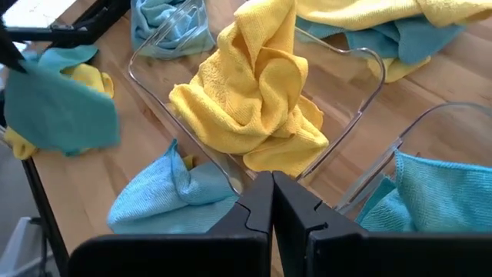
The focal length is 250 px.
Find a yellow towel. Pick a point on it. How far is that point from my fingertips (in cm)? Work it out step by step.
Where the fingertips would meet: pixel (274, 181), depth ~ 10.9 cm
Yellow towel: pixel (247, 111), depth ~ 25.7 cm
Forward = object depth - fingertip depth = 25.7 - 10.9 = 14.8 cm
Right of the fingertips ~ -1.4 cm
Down from the fingertips ~ -4.6 cm
Straight-line distance = sqrt(forward**2 + right**2 + down**2) = sqrt(14.8**2 + (-1.4)**2 + (-4.6)**2) = 15.6 cm
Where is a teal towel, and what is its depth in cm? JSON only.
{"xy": [60, 114], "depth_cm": 40.6}
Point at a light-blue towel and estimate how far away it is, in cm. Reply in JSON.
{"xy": [405, 38], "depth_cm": 26.9}
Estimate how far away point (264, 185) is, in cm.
8.8
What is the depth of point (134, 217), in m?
0.276
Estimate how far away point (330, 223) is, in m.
0.062
